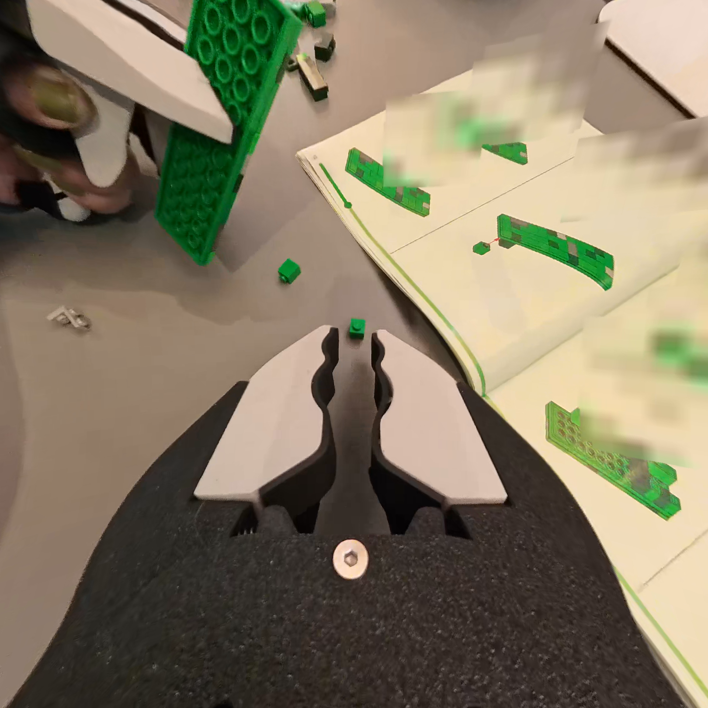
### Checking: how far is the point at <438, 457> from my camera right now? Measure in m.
I'd estimate 0.071 meters.

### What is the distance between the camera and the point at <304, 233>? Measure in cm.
Somewhere near 18.2 centimeters.

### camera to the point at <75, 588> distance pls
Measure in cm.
About 13.3 centimeters.

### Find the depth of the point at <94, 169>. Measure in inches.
It's roughly 4.8 inches from the lens.

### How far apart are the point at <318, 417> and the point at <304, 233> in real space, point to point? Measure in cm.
Around 13.7 centimeters, point to point.

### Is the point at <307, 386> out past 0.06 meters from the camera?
Yes

